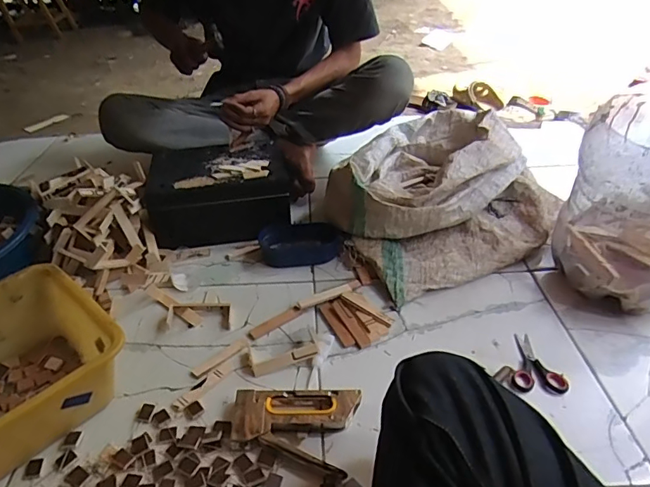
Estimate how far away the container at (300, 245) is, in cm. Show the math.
Edge pixels: (259, 246), (343, 242)
Real size ≈ 16.4 cm
Apparent size = sqrt((343 - 259)^2 + (246 - 242)^2) = 84 px
Focal length ≈ 480 px
Depth = focal length * real size / apparent size = 480 * 16.4 / 84 = 93.7 cm
